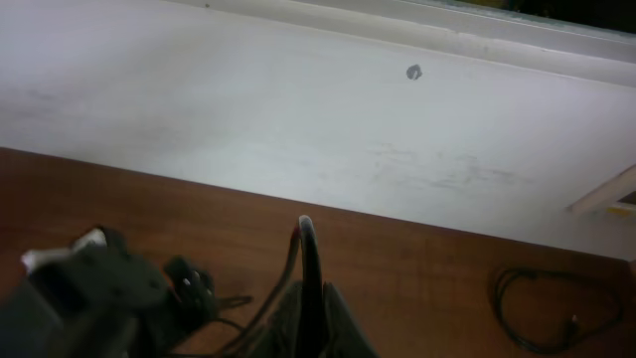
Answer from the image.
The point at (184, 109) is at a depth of 47.3 cm.
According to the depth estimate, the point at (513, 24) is 34.8 cm from the camera.
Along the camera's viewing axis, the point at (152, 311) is 18.9 cm out.
